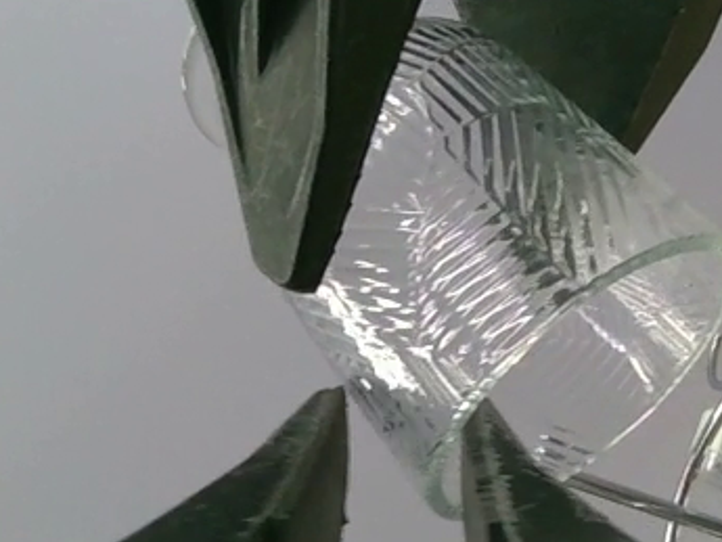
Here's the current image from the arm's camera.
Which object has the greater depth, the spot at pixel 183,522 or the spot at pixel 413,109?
spot at pixel 413,109
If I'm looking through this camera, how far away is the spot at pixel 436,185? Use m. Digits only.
0.132
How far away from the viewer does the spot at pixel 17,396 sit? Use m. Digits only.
0.603
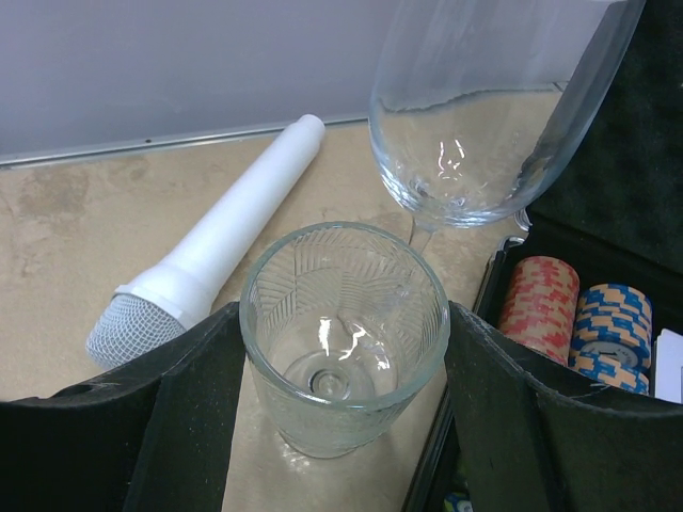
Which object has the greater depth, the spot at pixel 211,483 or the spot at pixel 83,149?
spot at pixel 83,149
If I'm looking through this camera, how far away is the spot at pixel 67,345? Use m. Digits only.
0.229
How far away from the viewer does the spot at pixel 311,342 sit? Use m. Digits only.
0.177
